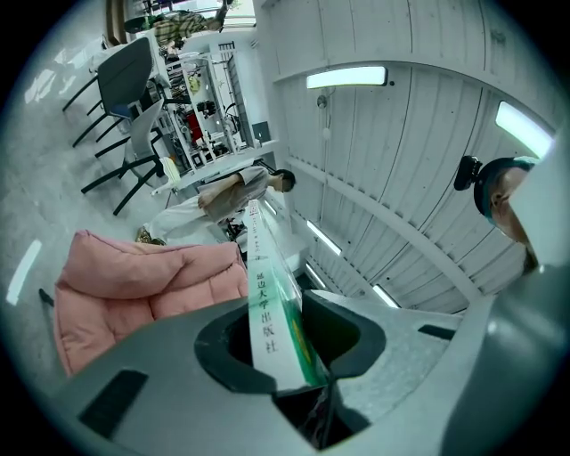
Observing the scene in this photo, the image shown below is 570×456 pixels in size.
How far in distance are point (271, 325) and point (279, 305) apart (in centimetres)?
1.3

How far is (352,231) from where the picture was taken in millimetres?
2651

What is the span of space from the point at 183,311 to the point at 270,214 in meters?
4.798

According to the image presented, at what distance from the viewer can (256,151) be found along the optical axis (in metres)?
2.689

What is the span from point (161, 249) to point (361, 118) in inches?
89.51

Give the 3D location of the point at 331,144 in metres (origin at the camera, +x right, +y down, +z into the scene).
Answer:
(0.772, -1.393, 2.027)

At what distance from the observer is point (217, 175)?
4013 millimetres

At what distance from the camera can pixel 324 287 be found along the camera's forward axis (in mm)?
4466

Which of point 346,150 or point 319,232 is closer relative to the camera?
point 346,150

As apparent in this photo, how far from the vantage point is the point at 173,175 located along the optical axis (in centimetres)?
135.5

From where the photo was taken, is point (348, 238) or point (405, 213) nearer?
point (405, 213)

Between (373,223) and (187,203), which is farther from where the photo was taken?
(373,223)

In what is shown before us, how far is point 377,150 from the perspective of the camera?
142.7cm

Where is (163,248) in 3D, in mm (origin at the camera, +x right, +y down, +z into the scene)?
(-430, 79, 374)

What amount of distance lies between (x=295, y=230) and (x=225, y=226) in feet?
8.203

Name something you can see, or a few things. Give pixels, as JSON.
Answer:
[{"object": "pink seat", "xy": [134, 286]}]

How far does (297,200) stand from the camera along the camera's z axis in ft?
13.932

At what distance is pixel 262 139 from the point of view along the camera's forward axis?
10.914 feet
